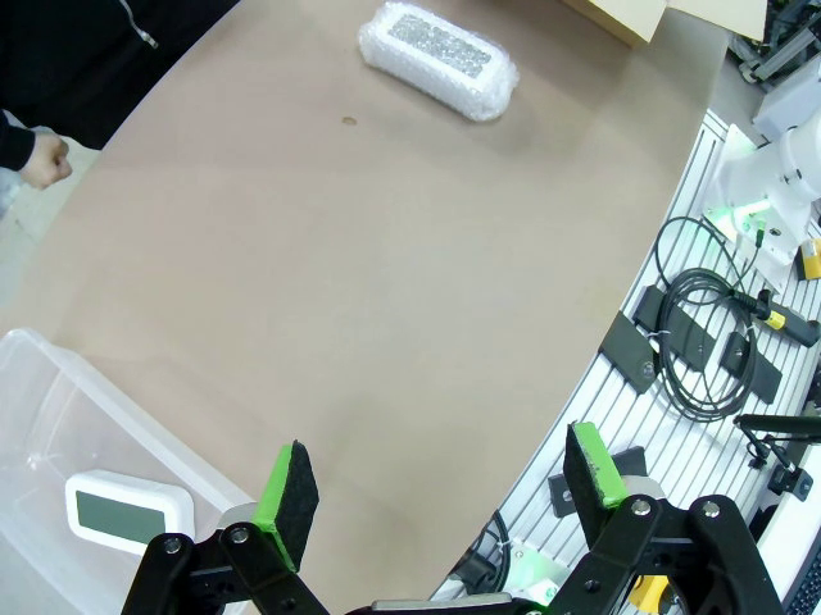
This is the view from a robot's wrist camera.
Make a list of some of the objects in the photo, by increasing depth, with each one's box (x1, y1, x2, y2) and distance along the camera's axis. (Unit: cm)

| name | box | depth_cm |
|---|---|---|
| white digital device | [65, 470, 195, 555] | 35.9 |
| clear plastic bin | [0, 329, 251, 615] | 40.9 |
| bubble-wrapped white device | [359, 1, 518, 122] | 43.4 |
| coiled black cable | [452, 510, 512, 594] | 54.2 |
| black rectangular plate | [548, 447, 648, 518] | 58.6 |
| black rectangular plate | [599, 311, 658, 393] | 60.5 |
| black rectangular plate | [634, 286, 716, 372] | 61.8 |
| black rectangular plate | [720, 332, 783, 404] | 62.8 |
| coiled black cable | [653, 217, 757, 423] | 63.3 |

